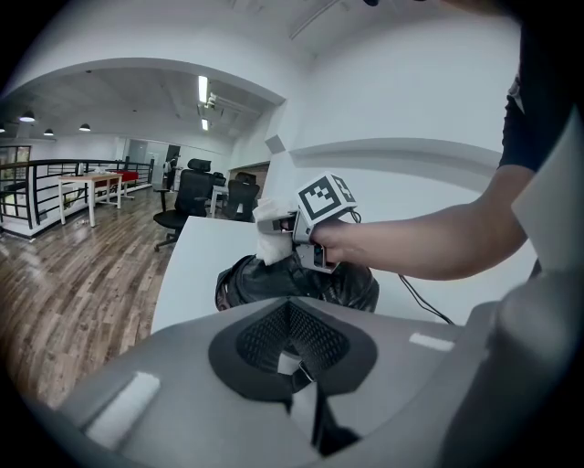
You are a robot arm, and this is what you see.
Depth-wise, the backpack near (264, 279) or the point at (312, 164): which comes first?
the backpack near (264, 279)
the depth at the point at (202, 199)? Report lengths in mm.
1410 mm
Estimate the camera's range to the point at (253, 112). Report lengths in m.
2.803 m
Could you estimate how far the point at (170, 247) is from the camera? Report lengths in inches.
59.5 in
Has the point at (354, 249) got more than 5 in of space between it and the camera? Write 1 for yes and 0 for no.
1
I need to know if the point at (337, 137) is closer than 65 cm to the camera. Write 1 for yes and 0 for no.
0
